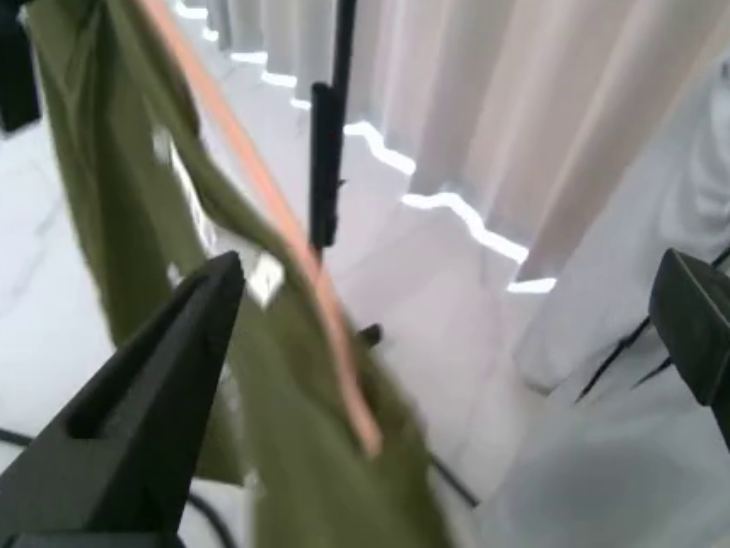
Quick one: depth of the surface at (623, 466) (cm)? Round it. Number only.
38

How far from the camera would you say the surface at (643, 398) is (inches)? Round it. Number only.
15

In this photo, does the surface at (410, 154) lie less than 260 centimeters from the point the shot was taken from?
Yes

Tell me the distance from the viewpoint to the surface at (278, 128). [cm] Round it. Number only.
174

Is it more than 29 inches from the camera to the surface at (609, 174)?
Yes

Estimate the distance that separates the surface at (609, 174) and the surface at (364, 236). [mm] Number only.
648

